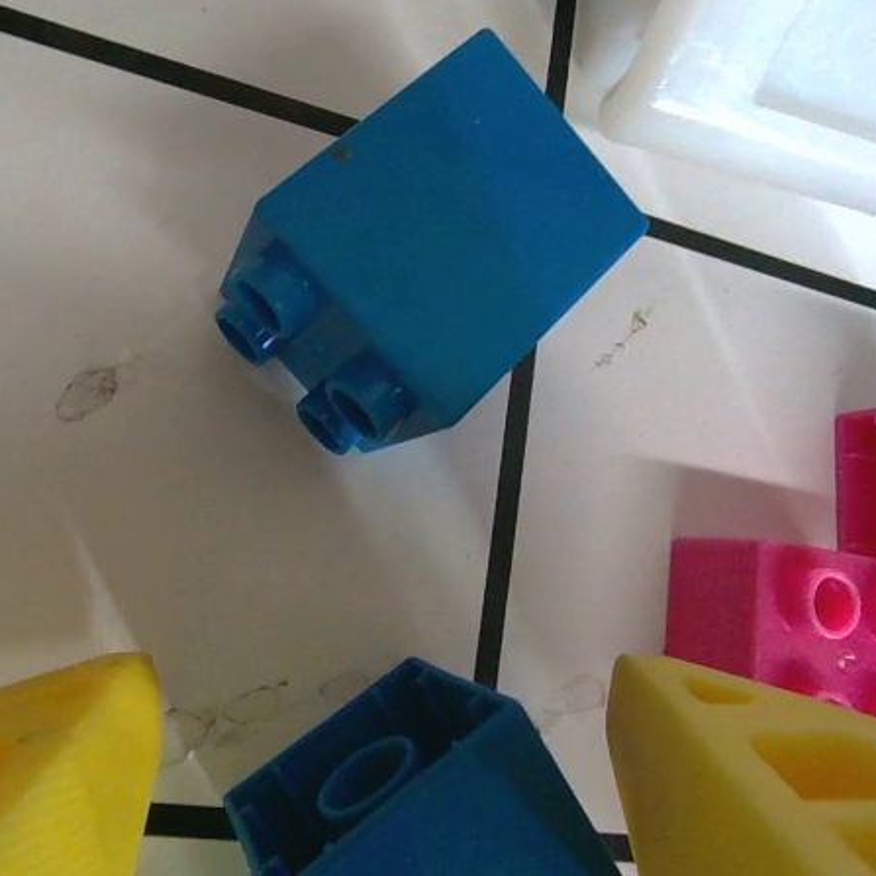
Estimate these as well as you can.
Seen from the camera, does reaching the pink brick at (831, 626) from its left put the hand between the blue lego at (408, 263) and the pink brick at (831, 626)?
yes

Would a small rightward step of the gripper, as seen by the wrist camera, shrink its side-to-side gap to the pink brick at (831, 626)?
yes

